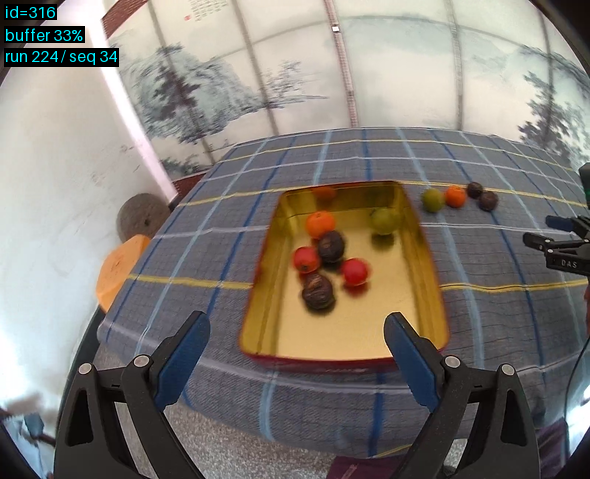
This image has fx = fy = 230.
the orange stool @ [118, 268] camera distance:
69 cm.
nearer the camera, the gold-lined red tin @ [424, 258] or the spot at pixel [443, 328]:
The spot at pixel [443, 328].
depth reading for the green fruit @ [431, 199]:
28 cm.
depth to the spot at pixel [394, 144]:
47 cm.
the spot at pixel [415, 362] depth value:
7 cm.
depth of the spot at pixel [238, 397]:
19 cm.
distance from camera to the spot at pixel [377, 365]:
15 cm.
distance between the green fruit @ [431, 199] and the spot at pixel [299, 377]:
28 cm.
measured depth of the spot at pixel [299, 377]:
19 cm.
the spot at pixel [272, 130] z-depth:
115 cm.
